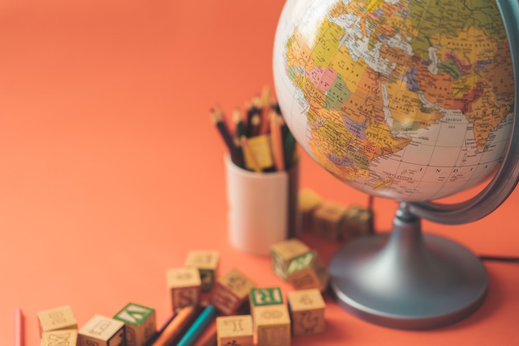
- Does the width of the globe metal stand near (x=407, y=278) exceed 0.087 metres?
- yes
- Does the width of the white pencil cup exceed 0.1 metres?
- no
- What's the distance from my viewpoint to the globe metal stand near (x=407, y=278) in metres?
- 1.13 metres
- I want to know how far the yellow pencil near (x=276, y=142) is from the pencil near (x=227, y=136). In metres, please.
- 0.06 metres
